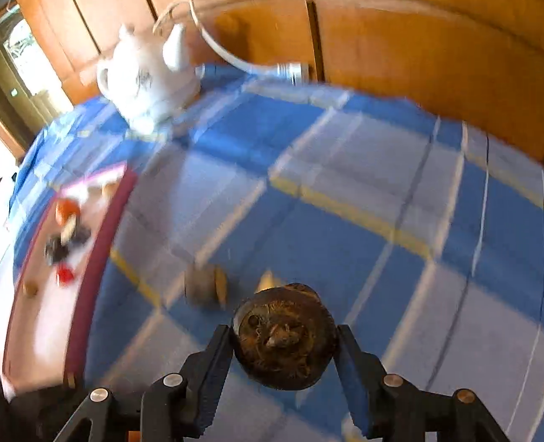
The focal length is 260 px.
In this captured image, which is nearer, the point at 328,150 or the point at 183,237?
the point at 183,237

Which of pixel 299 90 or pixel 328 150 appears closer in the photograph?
pixel 328 150

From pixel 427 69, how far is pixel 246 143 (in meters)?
0.27

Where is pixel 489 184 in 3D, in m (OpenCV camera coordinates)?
(0.236, -0.053, 0.209)

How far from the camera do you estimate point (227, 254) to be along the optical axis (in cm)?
21.7

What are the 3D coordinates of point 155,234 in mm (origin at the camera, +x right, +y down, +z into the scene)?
(-116, 11, 239)

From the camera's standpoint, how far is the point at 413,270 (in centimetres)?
17.8

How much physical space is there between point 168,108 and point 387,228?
37.3 cm

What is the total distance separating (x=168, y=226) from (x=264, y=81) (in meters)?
0.31

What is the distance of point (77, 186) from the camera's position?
30.7cm

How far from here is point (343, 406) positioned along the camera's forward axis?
0.13 meters

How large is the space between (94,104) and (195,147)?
711 mm

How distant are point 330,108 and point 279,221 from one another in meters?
0.19

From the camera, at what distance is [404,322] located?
0.16 meters

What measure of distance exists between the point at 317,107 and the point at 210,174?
0.560 ft

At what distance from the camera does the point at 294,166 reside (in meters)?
0.26

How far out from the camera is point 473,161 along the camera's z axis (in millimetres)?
229

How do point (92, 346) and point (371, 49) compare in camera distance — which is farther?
point (371, 49)

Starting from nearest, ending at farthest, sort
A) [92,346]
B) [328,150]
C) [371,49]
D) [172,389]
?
1. [172,389]
2. [92,346]
3. [328,150]
4. [371,49]

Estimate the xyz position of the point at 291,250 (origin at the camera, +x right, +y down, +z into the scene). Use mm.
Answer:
(16, 24, 209)

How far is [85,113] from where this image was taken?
65.8 centimetres

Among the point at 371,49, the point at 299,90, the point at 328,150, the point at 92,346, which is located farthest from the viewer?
the point at 299,90

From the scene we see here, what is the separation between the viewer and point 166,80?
34.0 centimetres
